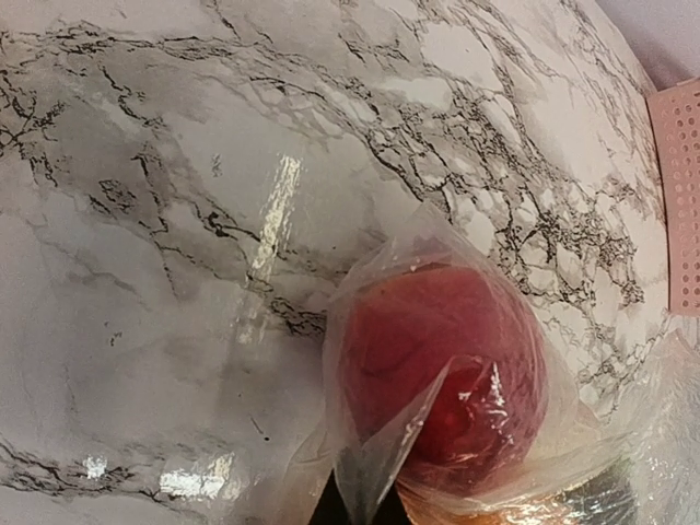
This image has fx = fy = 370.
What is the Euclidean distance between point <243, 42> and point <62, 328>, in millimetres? Straight line: 121 millimetres.
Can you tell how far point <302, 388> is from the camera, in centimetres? It's 13 centimetres away.
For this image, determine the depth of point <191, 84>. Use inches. Somewhere near 4 inches.
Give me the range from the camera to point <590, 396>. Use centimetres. About 23 centimetres from the camera.
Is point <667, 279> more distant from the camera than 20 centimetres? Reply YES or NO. YES.
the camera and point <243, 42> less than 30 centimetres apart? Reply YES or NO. YES.
